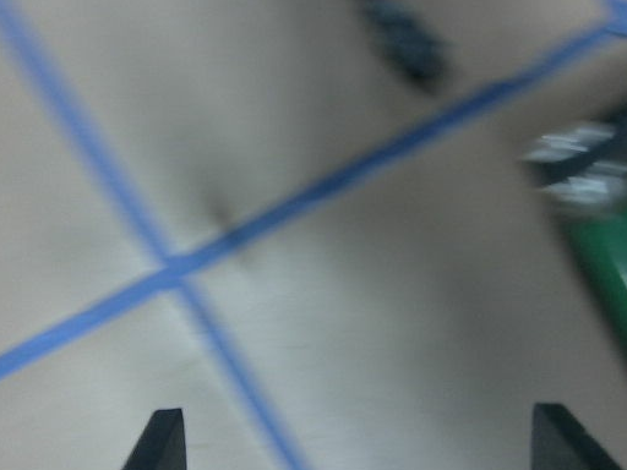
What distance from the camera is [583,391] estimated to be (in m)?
0.286

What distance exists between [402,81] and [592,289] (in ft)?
0.452

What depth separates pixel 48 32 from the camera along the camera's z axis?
10.01 inches

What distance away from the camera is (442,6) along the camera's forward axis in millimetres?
257

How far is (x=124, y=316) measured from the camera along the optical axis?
0.275 meters

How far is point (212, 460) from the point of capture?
0.286m

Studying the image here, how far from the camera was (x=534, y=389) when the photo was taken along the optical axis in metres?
0.285

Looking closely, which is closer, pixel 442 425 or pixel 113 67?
pixel 113 67

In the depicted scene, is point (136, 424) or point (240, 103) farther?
point (136, 424)

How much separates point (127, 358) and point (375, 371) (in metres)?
0.121

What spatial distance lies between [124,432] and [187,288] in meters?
0.081

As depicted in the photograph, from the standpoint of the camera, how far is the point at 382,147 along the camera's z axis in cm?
26.6

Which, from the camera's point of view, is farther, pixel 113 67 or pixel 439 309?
pixel 439 309

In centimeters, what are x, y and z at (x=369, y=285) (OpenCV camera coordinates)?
(2.7, 2.4, 27.5)

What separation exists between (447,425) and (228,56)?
0.684 ft

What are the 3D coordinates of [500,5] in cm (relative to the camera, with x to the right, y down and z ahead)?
(8.6, -10.6, 25.7)

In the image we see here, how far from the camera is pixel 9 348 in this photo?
278 millimetres

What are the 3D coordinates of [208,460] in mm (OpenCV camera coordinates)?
(-52, 112, 286)

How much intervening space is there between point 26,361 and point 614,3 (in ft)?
1.078

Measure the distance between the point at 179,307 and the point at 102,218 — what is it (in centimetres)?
5.6

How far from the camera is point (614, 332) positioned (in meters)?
0.282
